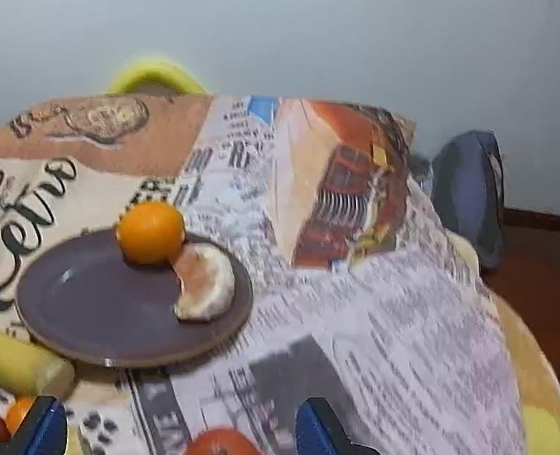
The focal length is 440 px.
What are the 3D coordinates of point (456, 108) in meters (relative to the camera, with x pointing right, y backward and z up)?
(0.644, -1.454, 0.433)

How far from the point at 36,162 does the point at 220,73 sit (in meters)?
0.937

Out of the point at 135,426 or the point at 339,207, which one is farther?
the point at 339,207

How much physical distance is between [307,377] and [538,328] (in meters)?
1.264

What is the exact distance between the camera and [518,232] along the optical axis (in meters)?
1.681

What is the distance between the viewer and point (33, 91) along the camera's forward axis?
4.308 feet

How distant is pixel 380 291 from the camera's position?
0.379 m

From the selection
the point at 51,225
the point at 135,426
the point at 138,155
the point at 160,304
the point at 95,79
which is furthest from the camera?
the point at 95,79

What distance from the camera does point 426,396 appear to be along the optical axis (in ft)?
0.965

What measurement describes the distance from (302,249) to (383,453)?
0.221 meters

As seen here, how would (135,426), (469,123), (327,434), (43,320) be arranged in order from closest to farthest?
(327,434) < (135,426) < (43,320) < (469,123)

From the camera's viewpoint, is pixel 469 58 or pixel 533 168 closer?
pixel 469 58

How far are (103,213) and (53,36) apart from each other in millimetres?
1111

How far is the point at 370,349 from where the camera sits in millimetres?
323

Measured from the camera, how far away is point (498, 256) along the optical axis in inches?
53.94

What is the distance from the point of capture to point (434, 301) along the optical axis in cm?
37.5

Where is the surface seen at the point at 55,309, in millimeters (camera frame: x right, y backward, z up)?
(-176, -311, -62)

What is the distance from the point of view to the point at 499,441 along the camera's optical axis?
0.858ft

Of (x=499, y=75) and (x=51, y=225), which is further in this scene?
(x=499, y=75)

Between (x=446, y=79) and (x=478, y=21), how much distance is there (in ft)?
0.828

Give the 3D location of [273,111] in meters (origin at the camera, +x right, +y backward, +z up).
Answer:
(-0.004, -0.653, 0.175)

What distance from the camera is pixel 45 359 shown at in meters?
0.249

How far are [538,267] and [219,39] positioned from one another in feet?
4.578
